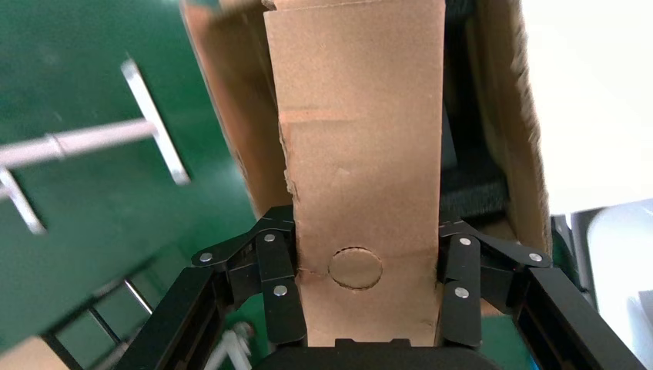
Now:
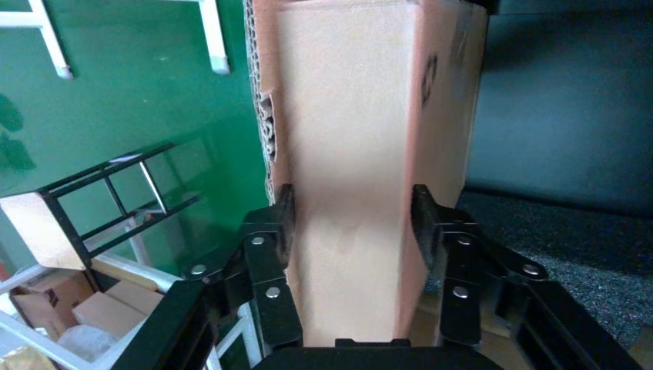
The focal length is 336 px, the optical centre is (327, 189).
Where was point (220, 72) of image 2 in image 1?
[182, 184]
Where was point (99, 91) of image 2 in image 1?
[72, 234]
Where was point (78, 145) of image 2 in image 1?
[56, 293]
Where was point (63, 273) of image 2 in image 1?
out of view
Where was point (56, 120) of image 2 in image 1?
[30, 276]
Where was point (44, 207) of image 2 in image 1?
[41, 348]
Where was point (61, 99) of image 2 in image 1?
[34, 253]
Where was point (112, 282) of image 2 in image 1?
out of view
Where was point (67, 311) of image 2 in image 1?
out of view
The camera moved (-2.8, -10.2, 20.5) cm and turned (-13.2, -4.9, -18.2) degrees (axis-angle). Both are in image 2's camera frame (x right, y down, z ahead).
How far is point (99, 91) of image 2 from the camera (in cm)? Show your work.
Match in image 1: (72, 234)
Lens distortion: small
With the camera's turn undone = (72, 234) rotated by (13.2, 4.9, 18.2) degrees = (120, 82)
Disparity in x = 120 - 99 = 21 px
Pixels from centre = 120 - 327 = -207 px
Depth = (focal length * move right - pixels from centre * move ahead) / disparity = (336 * (-2.8) - (-207) * 20.5) / 21 = (-940.8 - (-4243.5)) / 21 = 3302.7 / 21 = 157.3 cm
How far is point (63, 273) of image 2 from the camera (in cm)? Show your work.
Match in image 1: out of view, so can't triangulate
Depth by eye ≈ 139.7 cm
